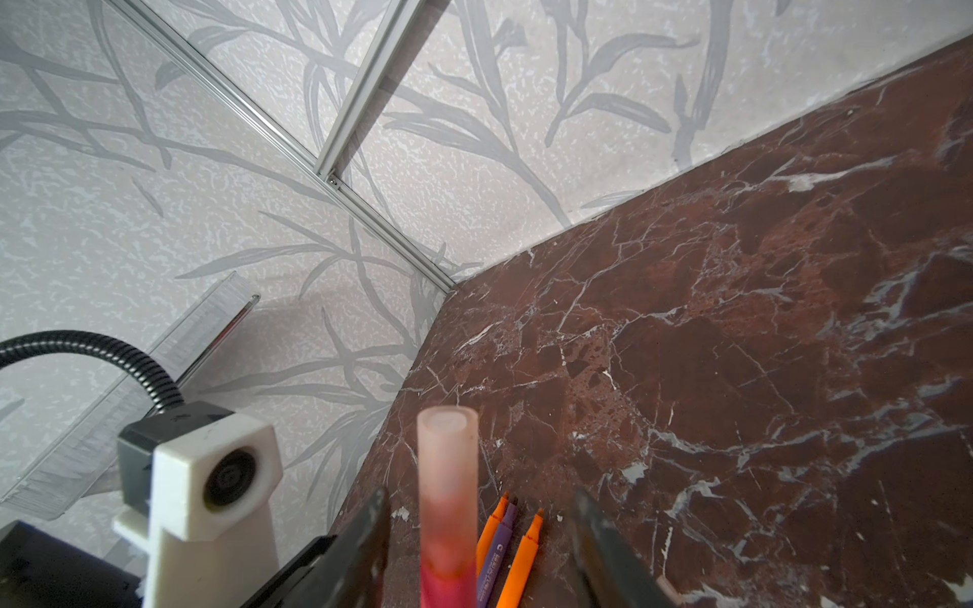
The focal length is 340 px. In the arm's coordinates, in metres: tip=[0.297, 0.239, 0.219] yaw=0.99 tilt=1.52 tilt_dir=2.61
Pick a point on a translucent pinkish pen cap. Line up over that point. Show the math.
Translucent pinkish pen cap: pixel (444, 486)
Spot straight below the gripper: (469, 502)
Gap right in the picture ≈ 0.007 m (as if seen from straight overhead; perspective puts the point's pixel left of the landing spot)
Gap up in the picture ≈ -0.005 m (as if seen from straight overhead; perspective puts the point's pixel above the landing spot)
Picture right, in the arm's axes = (cos(yaw), sin(yaw)) = (cos(0.99), sin(0.99)) = (0.549, 0.836)
Picture up, in the arm's axes = (-sin(yaw), cos(yaw)) = (-0.836, 0.549)
Move = gap right * picture right + gap up * picture up = 0.007 * (0.549, 0.836) + (-0.005) * (-0.836, 0.549) = (0.008, 0.003) m
Goal = tip + move = (0.297, 0.239) + (0.008, 0.003) = (0.305, 0.242) m
Length of the move = sqrt(0.008^2 + 0.003^2) = 0.009 m
Lined up before the move (within 0.02 m)? 0.009 < 0.02, so yes
